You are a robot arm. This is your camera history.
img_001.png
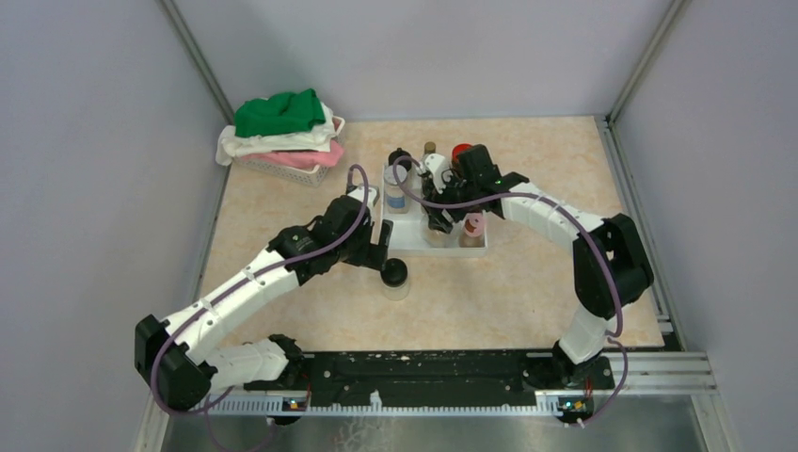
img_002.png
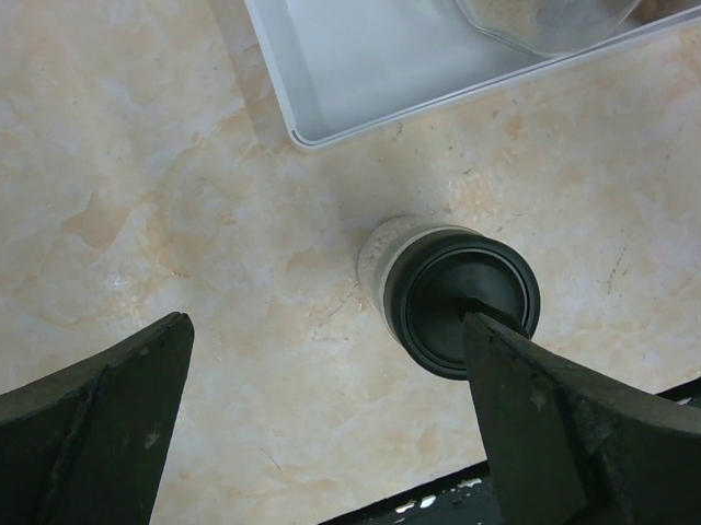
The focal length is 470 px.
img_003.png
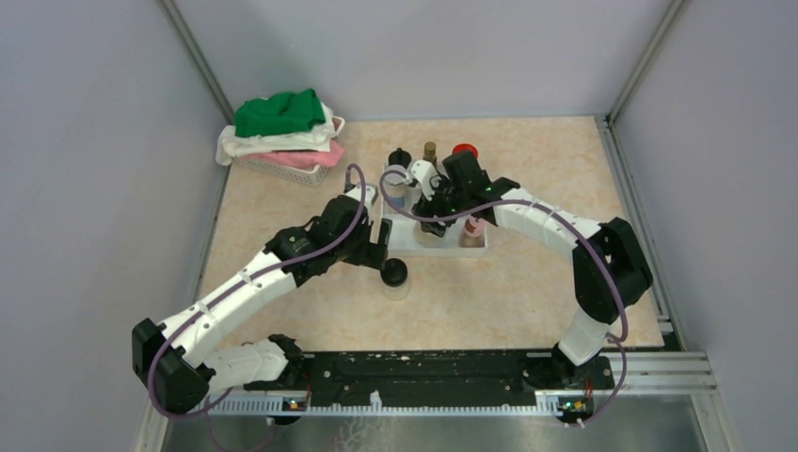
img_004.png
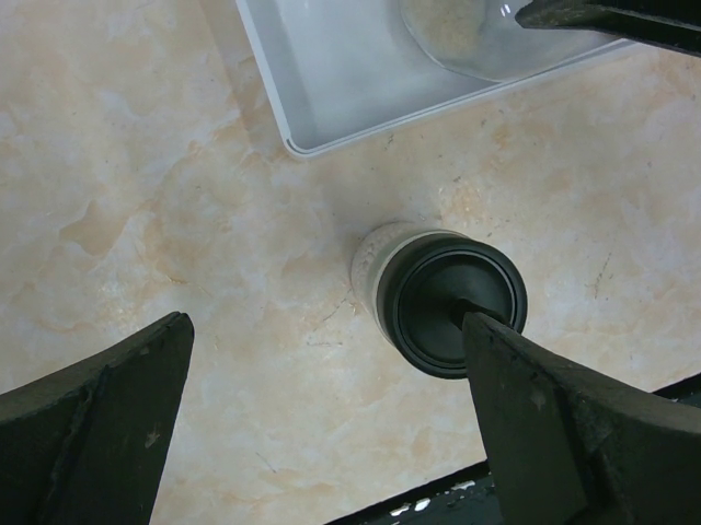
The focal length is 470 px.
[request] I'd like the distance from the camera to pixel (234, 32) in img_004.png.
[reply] ~277 millimetres
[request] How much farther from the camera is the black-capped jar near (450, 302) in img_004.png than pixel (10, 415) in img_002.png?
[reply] 135 millimetres
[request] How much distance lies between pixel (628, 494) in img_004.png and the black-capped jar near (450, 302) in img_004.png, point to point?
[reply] ~132 millimetres
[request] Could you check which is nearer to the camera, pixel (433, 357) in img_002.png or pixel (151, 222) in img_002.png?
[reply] Pixel (433, 357) in img_002.png
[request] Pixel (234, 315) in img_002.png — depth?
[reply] ~296 millimetres
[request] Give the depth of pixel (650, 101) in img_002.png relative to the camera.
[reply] ~306 millimetres
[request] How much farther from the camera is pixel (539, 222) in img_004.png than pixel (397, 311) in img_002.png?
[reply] 124 millimetres
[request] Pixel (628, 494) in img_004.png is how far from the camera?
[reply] ~71 millimetres
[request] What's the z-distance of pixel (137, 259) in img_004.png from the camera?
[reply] ~287 millimetres
